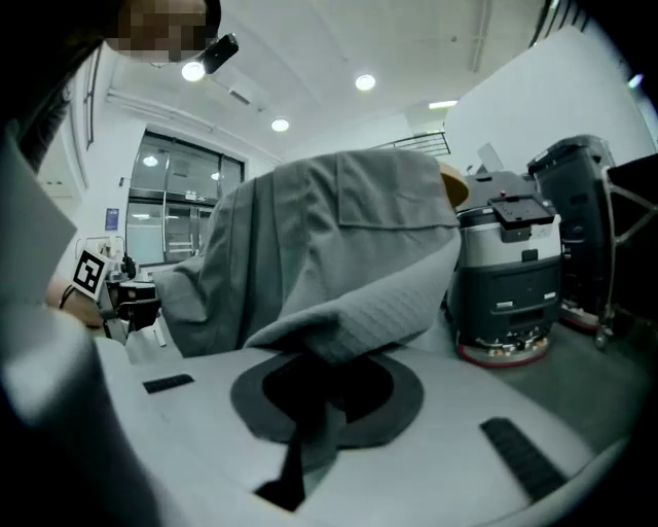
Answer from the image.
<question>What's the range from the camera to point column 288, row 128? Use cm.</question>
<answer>455</answer>
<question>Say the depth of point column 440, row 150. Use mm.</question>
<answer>3360</answer>
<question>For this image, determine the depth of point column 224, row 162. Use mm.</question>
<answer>4249</answer>
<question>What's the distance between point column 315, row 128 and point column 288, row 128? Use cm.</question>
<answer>97</answer>
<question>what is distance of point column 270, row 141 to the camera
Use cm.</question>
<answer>495</answer>
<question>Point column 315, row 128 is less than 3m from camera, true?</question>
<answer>No.</answer>
